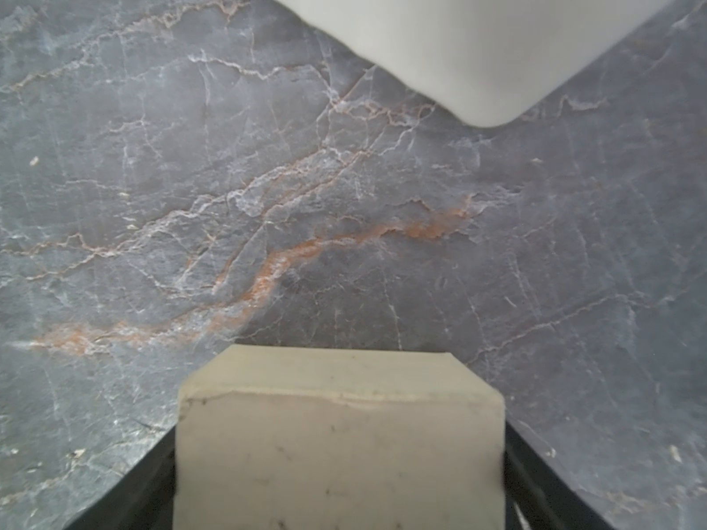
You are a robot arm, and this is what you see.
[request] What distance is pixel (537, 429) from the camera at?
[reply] 11.0 centimetres.
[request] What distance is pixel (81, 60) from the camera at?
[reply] 10.5 centimetres.
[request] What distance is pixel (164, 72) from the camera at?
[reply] 10.6 centimetres.
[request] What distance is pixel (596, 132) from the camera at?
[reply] 11.1 centimetres.
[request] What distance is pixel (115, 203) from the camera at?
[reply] 10.5 centimetres.
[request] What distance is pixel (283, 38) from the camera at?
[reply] 10.8 centimetres.
